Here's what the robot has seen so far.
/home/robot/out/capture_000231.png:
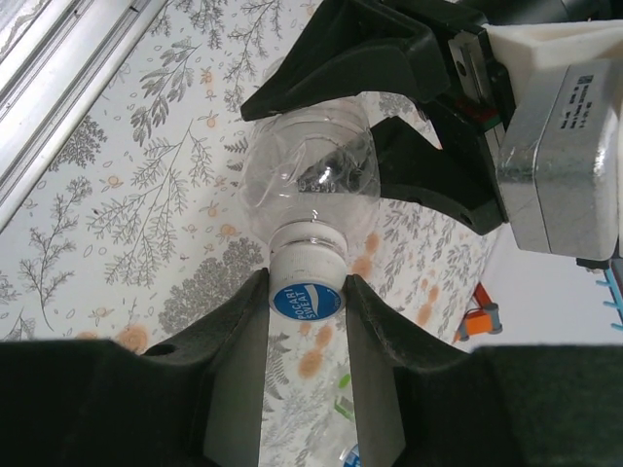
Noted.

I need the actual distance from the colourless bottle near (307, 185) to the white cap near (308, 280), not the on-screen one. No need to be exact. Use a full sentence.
The segment joining the colourless bottle near (307, 185) and the white cap near (308, 280) has a length of 47 mm.
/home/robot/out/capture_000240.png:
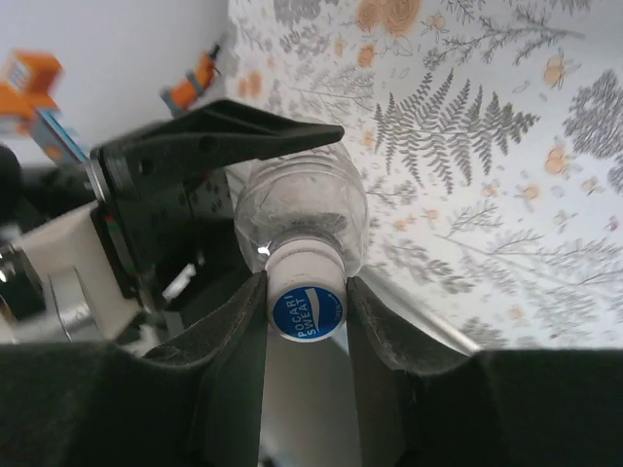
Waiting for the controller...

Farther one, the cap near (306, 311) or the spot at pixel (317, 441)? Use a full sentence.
Of the pair the cap near (306, 311) and the spot at pixel (317, 441), the one farther out is the spot at pixel (317, 441).
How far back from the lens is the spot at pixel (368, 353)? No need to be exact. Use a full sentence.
The camera's distance to the spot at pixel (368, 353) comes out to 94 mm.
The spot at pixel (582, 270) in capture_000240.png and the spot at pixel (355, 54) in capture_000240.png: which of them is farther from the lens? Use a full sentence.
Of the spot at pixel (582, 270) in capture_000240.png and the spot at pixel (355, 54) in capture_000240.png, the one sitting further away is the spot at pixel (355, 54) in capture_000240.png.
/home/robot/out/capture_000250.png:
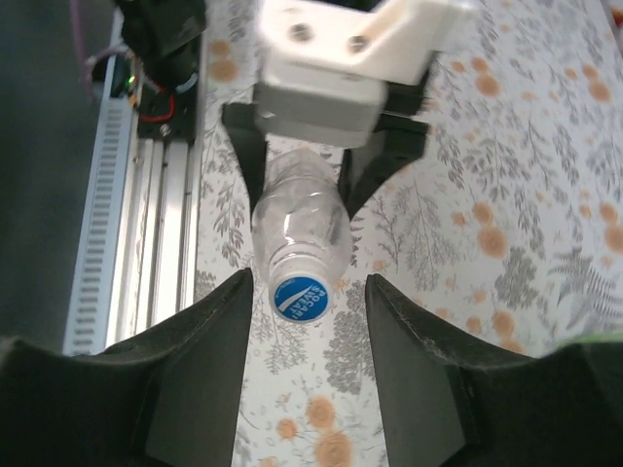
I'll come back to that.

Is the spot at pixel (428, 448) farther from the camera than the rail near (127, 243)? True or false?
False.
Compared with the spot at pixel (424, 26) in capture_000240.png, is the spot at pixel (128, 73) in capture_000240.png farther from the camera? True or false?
True.
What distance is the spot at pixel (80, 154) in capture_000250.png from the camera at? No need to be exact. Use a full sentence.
The spot at pixel (80, 154) in capture_000250.png has a depth from the camera of 464 mm.
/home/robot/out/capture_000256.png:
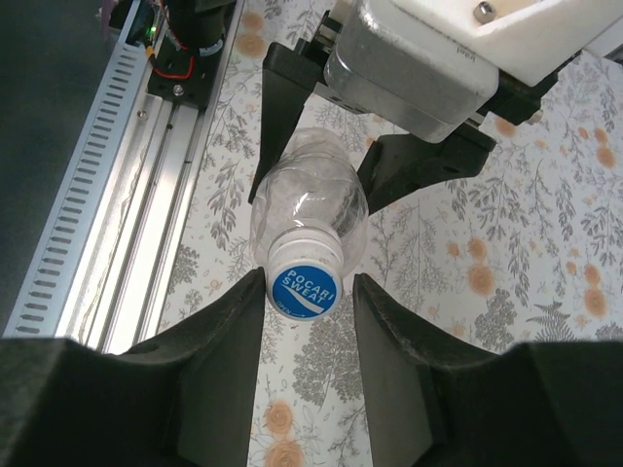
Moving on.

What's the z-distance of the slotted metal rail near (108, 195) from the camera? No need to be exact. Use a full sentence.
The estimated depth of the slotted metal rail near (108, 195) from the camera is 405 mm.
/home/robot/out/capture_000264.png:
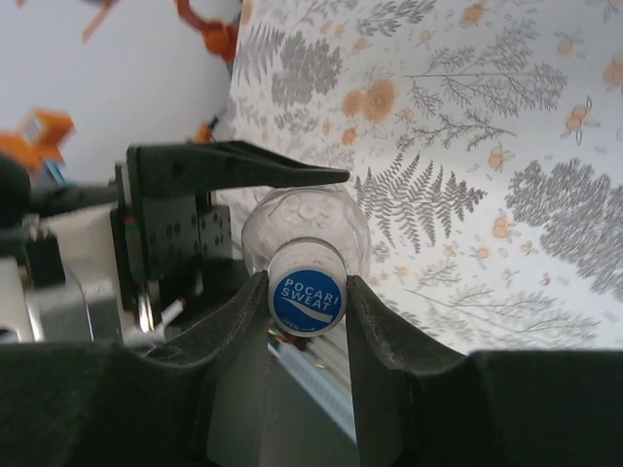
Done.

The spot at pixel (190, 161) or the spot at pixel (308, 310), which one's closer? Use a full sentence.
Of the spot at pixel (308, 310) and the spot at pixel (190, 161), nearest the camera position is the spot at pixel (308, 310).
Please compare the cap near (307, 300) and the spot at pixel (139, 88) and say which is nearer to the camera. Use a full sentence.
In this photo, of the cap near (307, 300) and the spot at pixel (139, 88), the one closer to the camera is the cap near (307, 300).
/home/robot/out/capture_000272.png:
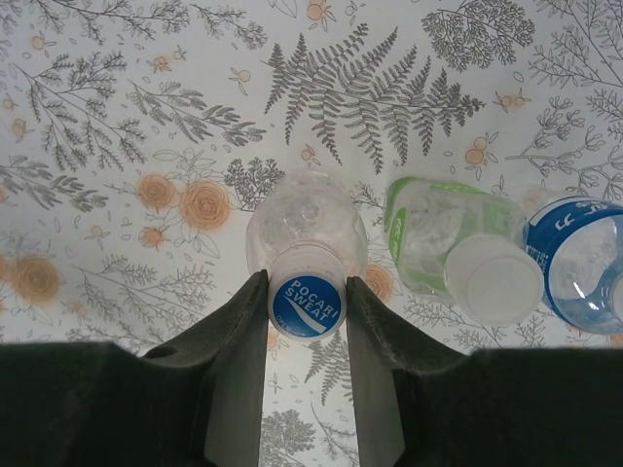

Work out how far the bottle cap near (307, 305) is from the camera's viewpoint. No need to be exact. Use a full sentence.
In camera coordinates, the bottle cap near (307, 305) has a depth of 107 mm.
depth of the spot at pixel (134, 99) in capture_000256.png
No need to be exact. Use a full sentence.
Seen from the camera, the spot at pixel (134, 99) in capture_000256.png lies at a depth of 442 mm.
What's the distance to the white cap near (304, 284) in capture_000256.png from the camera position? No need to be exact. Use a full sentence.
Seen from the camera, the white cap near (304, 284) in capture_000256.png lies at a depth of 141 mm.
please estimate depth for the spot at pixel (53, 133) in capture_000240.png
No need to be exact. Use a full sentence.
The camera is separated from the spot at pixel (53, 133) in capture_000240.png by 581 mm.
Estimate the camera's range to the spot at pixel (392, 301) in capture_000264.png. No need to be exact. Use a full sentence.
As far as I can tell, the spot at pixel (392, 301) in capture_000264.png is 409 mm from the camera.
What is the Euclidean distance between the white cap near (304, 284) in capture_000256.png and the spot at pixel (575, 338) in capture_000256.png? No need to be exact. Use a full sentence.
The real-world distance between the white cap near (304, 284) in capture_000256.png and the spot at pixel (575, 338) in capture_000256.png is approximately 542 mm.
